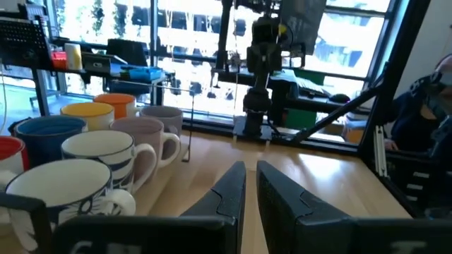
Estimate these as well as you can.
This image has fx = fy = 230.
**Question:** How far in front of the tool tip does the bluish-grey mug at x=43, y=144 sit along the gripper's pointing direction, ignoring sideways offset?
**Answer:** 186 millimetres.

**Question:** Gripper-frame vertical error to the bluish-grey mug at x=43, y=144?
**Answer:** Down 70 millimetres.

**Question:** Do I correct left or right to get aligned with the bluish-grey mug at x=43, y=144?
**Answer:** Left.

